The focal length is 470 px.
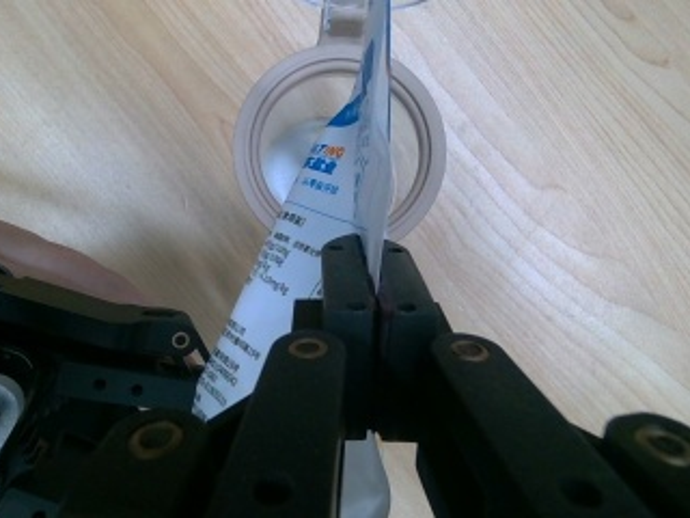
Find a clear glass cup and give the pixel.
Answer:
(259, 139)

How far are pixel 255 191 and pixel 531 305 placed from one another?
0.605 ft

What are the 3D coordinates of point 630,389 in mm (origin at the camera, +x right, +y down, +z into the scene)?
(168, 77, 284)

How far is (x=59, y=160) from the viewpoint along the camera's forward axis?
0.250m

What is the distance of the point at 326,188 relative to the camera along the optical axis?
135 mm

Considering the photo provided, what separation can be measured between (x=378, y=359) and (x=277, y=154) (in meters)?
0.196

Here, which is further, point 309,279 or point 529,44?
point 529,44

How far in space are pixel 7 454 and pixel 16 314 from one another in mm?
43

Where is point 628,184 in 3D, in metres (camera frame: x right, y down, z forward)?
(0.165, -0.044, 0.281)

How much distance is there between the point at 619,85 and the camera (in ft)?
0.915

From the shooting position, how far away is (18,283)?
10.4 centimetres

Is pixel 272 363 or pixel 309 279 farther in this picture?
pixel 309 279

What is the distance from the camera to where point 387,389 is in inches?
3.27

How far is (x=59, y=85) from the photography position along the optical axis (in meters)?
0.249

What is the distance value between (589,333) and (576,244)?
0.172 ft

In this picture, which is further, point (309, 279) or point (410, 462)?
point (410, 462)

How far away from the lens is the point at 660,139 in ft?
0.925

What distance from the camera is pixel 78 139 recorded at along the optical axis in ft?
0.824
